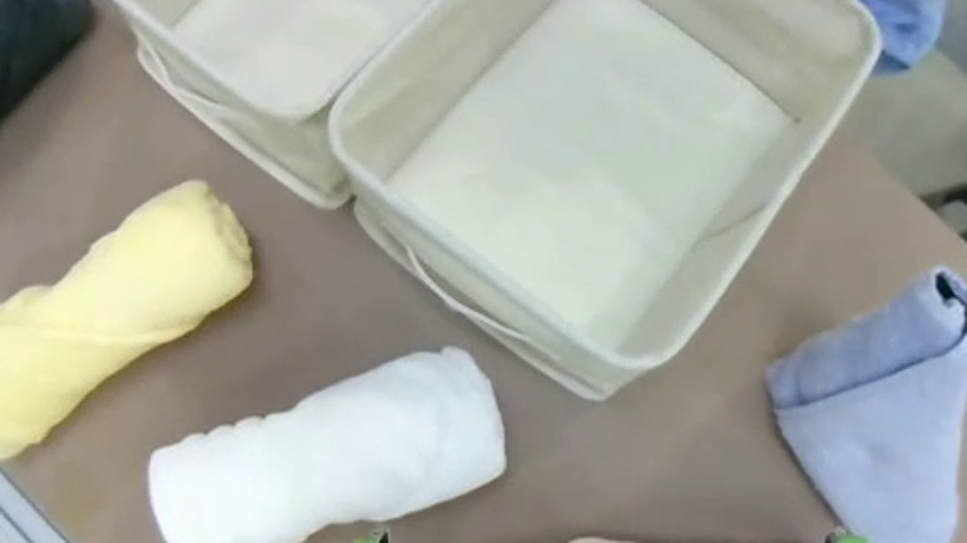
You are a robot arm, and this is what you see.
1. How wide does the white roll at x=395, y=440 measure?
0.073 metres
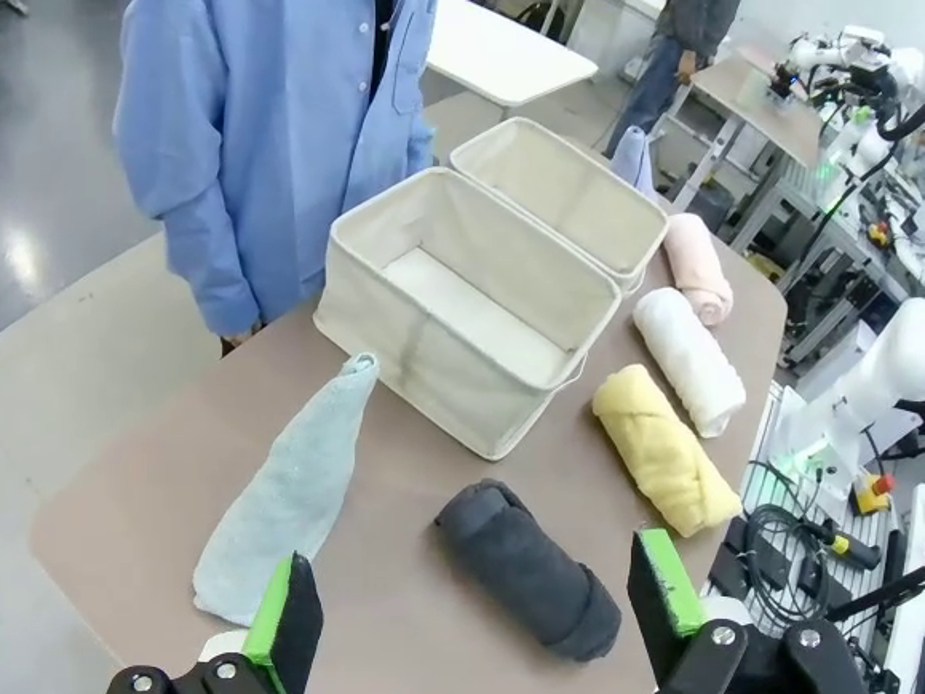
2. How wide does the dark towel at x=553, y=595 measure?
0.074 metres
